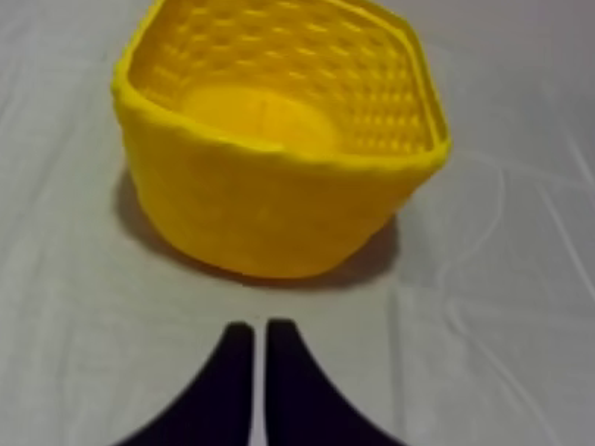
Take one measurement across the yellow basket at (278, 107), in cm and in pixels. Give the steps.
Real size: about 15.9 cm
Edge pixels: (115, 73), (426, 177)
Size in pixels = sqrt((426 - 115)^2 + (177 - 73)^2) = 328 px
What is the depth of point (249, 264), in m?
0.314
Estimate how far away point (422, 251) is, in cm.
38.1
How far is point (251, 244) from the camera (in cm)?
30.0
